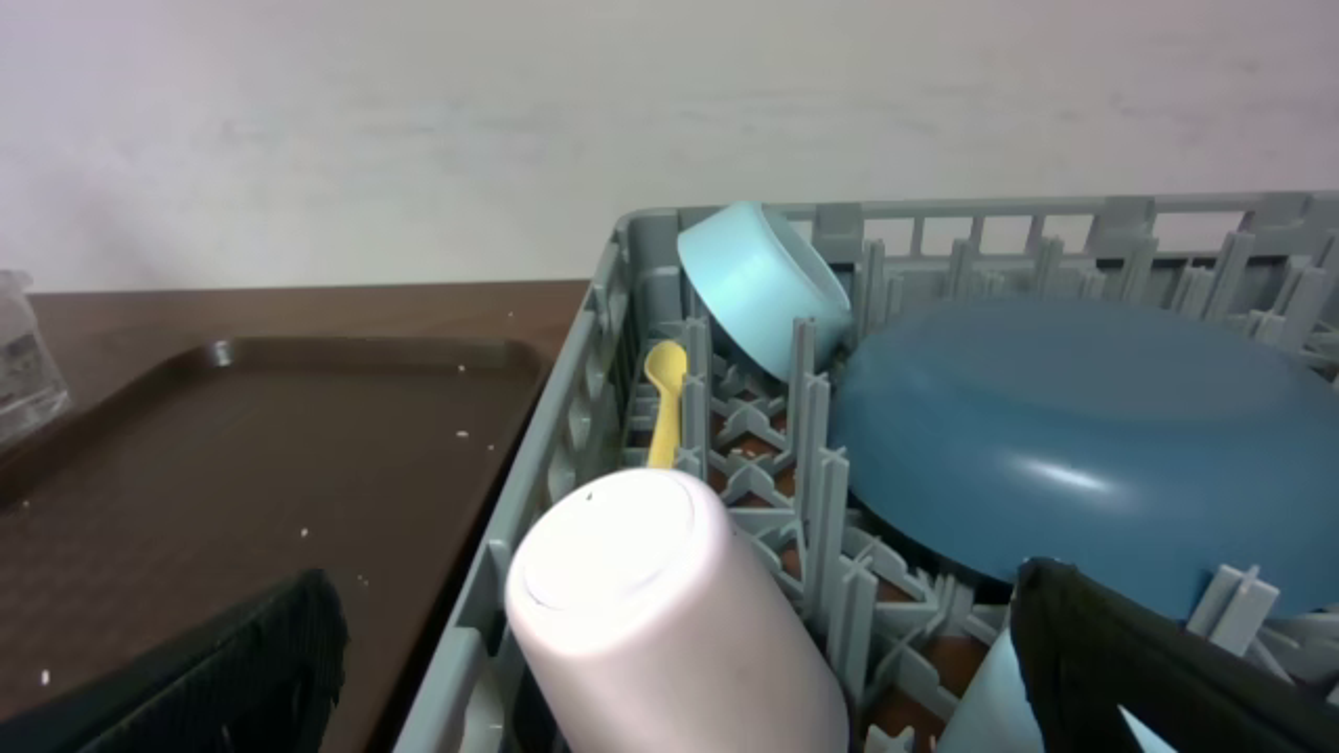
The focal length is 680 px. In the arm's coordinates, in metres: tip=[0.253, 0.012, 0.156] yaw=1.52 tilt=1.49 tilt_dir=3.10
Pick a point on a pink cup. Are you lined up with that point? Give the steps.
Pink cup: pixel (691, 649)
Spot straight below the gripper: below the picture
Error right in the picture ≈ 0.002 m
Error up in the picture ≈ 0.031 m
Picture right, in the arm's axes = (cos(yaw), sin(yaw)) = (cos(1.52), sin(1.52)) = (0.051, 0.999)
Picture up, in the arm's axes = (-sin(yaw), cos(yaw)) = (-0.999, 0.051)
Move = error right × picture right + error up × picture up = 0.002 × (0.051, 0.999) + 0.031 × (-0.999, 0.051) = (-0.031, 0.004) m
Target = tip + move = (0.253, 0.012) + (-0.031, 0.004) = (0.222, 0.016) m
Length of the move = √((-0.031)² + 0.004²) = 0.031 m
Lined up (within 0.02 m)? 0.031 ≥ 0.02, so no
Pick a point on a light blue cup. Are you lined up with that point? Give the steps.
Light blue cup: pixel (764, 283)
Spot straight below the gripper: below the picture
Error right in the picture ≈ 0.047 m
Error up in the picture ≈ 0.265 m
Picture right, in the arm's axes = (cos(yaw), sin(yaw)) = (cos(1.52), sin(1.52)) = (0.051, 0.999)
Picture up, in the arm's axes = (-sin(yaw), cos(yaw)) = (-0.999, 0.051)
Move = error right × picture right + error up × picture up = 0.047 × (0.051, 0.999) + 0.265 × (-0.999, 0.051) = (-0.262, 0.060) m
Target = tip + move = (0.253, 0.012) + (-0.262, 0.060) = (-0.009, 0.072) m
Length of the move = √((-0.262)² + 0.060²) = 0.269 m
Lined up (within 0.02 m)? 0.269 ≥ 0.02, so no
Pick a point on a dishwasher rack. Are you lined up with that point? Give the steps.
Dishwasher rack: pixel (555, 448)
Spot straight below the gripper: below the picture
Error right in the picture ≈ -0.046 m
Error up in the picture ≈ 0.144 m
Picture right, in the arm's axes = (cos(yaw), sin(yaw)) = (cos(1.52), sin(1.52)) = (0.051, 0.999)
Picture up, in the arm's axes = (-sin(yaw), cos(yaw)) = (-0.999, 0.051)
Move = error right × picture right + error up × picture up = -0.046 × (0.051, 0.999) + 0.144 × (-0.999, 0.051) = (-0.146, -0.039) m
Target = tip + move = (0.253, 0.012) + (-0.146, -0.039) = (0.107, -0.027) m
Length of the move = √((-0.146)² + (-0.039)²) = 0.151 m
Lined up (within 0.02 m)? 0.151 ≥ 0.02, so no
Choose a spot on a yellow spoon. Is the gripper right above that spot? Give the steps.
Yellow spoon: pixel (666, 398)
Spot straight below the gripper: below the picture
Error right in the picture ≈ -0.010 m
Error up in the picture ≈ 0.272 m
Picture right, in the arm's axes = (cos(yaw), sin(yaw)) = (cos(1.52), sin(1.52)) = (0.051, 0.999)
Picture up, in the arm's axes = (-sin(yaw), cos(yaw)) = (-0.999, 0.051)
Move = error right × picture right + error up × picture up = -0.010 × (0.051, 0.999) + 0.272 × (-0.999, 0.051) = (-0.272, 0.004) m
Target = tip + move = (0.253, 0.012) + (-0.272, 0.004) = (-0.019, 0.016) m
Length of the move = √((-0.272)² + 0.004²) = 0.272 m
Lined up (within 0.02 m)? 0.272 ≥ 0.02, so no
